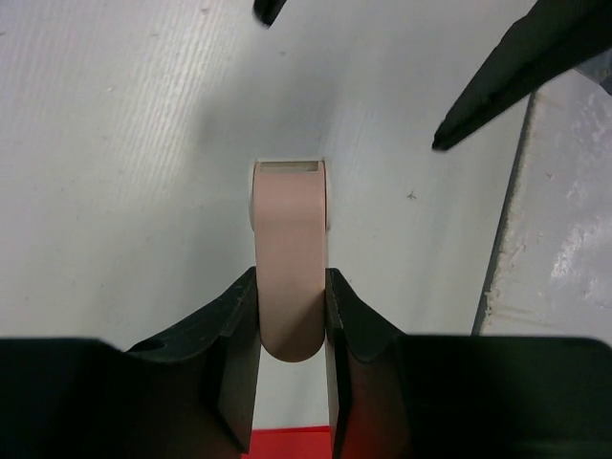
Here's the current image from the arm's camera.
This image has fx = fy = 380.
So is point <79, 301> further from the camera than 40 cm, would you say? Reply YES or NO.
NO.
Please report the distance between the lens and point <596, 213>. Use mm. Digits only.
444
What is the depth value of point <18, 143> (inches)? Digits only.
9.3
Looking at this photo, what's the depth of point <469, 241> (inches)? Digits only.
14.9
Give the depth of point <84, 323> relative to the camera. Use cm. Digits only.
25.8
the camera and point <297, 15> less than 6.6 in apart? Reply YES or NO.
NO.
